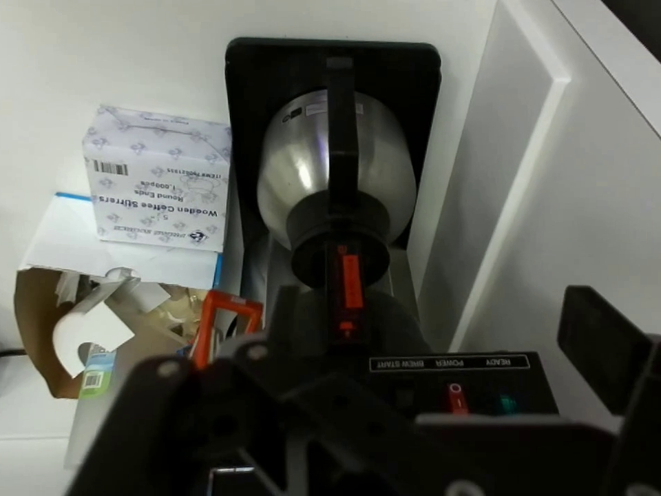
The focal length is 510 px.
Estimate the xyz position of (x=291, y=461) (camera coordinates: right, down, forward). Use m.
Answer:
(-0.008, 0.041, 0.098)

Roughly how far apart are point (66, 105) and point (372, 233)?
361mm

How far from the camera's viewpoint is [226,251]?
0.637 metres

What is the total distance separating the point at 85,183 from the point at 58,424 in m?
0.453

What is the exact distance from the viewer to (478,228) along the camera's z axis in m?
0.546

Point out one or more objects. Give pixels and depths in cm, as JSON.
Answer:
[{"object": "stirrer box", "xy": [160, 180], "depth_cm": 53.5}, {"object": "open carton", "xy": [39, 331], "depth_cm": 68.1}, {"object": "metal pot", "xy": [383, 151], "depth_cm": 49.1}, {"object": "green ready light", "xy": [507, 404], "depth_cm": 26.7}, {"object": "dark brew start switch", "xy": [404, 399], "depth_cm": 26.4}, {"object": "red label", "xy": [352, 282], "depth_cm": 30.9}]

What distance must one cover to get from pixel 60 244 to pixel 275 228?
26.7cm

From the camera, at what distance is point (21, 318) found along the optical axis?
0.627 metres

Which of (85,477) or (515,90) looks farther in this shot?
(515,90)

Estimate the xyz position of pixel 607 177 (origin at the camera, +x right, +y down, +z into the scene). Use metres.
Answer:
(0.182, -0.046, 0.329)

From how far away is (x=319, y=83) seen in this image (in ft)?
1.699

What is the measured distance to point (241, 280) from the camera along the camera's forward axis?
2.085 feet

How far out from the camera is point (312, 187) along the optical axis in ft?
1.534

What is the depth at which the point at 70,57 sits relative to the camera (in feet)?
1.651

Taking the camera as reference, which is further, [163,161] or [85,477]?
[163,161]

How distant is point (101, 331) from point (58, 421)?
27.8 cm

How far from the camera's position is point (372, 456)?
78 mm

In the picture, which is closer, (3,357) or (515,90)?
(515,90)
